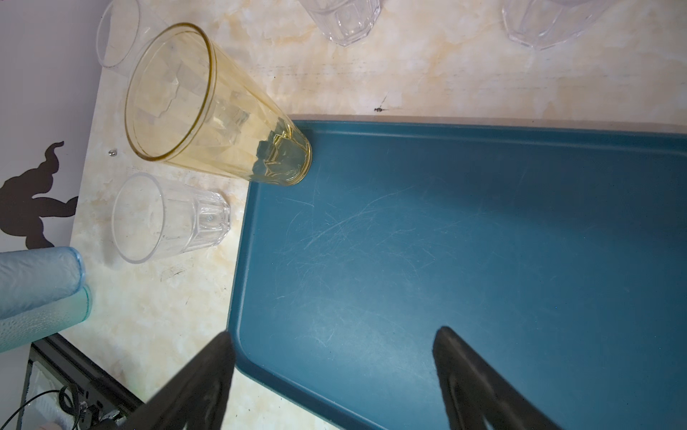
The left/right gap between the gripper fingers and the dark teal tray near (513, 236) measures 14.4 cm to the right.
The fingertips would draw even with the dark teal tray near (513, 236) after a forward move of 10.4 cm.
